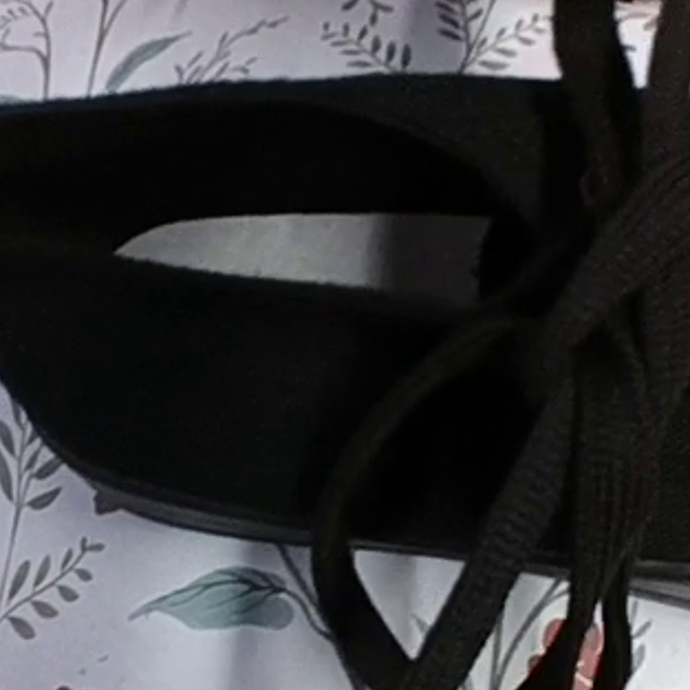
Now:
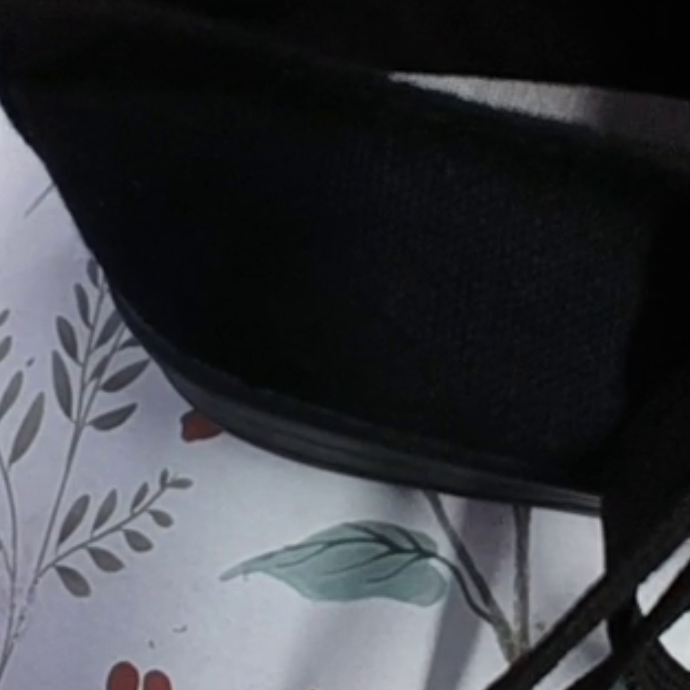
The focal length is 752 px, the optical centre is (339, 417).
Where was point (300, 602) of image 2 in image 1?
[188, 632]
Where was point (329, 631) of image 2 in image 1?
[210, 652]
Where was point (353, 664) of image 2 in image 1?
[229, 676]
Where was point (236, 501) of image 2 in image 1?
[137, 558]
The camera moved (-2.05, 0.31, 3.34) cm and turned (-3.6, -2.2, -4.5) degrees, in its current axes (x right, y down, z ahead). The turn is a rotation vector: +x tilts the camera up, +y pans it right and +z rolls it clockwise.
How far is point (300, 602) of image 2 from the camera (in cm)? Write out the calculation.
Match in image 1: (188, 632)
Lens distortion: too large to triangulate
Depth by eye ≈ 10.6 cm
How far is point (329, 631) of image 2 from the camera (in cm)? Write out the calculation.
Match in image 1: (210, 652)
Lens distortion: too large to triangulate
Depth by eye ≈ 10.4 cm
